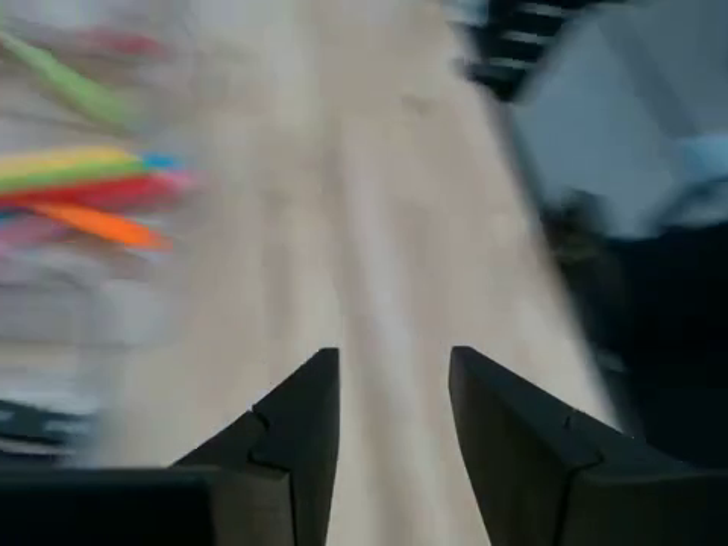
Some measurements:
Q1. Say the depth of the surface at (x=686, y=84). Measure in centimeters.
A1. 233.5 centimeters

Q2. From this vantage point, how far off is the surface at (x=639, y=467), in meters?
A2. 0.058 meters

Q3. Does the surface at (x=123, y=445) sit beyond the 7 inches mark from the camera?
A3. Yep

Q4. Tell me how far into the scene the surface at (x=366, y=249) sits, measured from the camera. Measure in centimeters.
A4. 37.2 centimeters

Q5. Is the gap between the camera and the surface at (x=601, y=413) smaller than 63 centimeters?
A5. Yep

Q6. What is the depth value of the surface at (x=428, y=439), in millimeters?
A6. 308 millimeters

